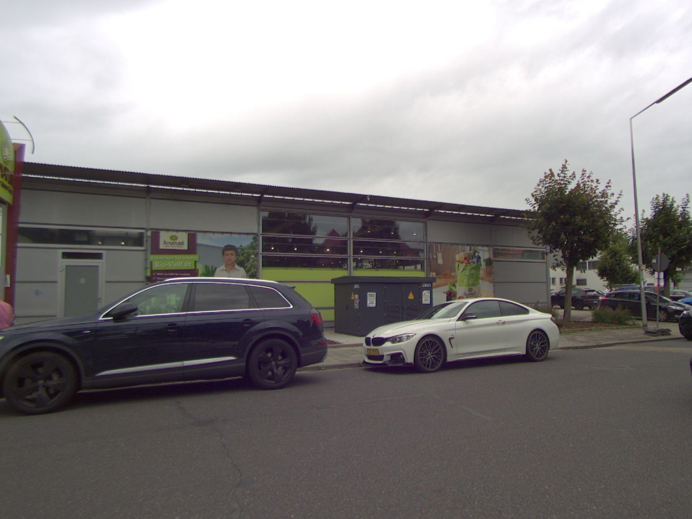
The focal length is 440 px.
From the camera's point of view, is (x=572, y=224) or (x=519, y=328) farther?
(x=572, y=224)

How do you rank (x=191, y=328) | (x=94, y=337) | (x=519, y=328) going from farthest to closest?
1. (x=519, y=328)
2. (x=191, y=328)
3. (x=94, y=337)

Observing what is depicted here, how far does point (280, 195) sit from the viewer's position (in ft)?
54.0

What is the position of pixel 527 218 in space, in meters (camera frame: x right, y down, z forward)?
(7.91, -1.70, 18.74)

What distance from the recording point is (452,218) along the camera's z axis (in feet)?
66.0

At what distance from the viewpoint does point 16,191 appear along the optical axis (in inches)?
525

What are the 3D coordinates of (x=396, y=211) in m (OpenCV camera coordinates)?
(2.20, -2.02, 18.95)

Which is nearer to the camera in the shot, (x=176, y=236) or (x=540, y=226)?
(x=176, y=236)

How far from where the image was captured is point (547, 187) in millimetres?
17971

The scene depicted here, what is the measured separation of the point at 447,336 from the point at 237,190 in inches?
406

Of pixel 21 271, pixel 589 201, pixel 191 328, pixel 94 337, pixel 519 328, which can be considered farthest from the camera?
pixel 589 201

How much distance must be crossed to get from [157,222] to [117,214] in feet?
4.02

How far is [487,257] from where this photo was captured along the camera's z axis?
20.8 m

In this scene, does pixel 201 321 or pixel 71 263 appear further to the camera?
pixel 71 263

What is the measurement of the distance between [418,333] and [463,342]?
0.99m

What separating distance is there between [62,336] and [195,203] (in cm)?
1027

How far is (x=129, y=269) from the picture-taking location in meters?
14.5

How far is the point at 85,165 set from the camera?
46.4 ft

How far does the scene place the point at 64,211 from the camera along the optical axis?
13851 mm

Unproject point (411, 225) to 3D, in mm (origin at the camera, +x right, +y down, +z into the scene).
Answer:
(3039, -1491, 20037)

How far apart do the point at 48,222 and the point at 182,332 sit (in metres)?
10.2

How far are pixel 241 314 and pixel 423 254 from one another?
13.6m

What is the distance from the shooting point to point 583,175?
18.5 meters
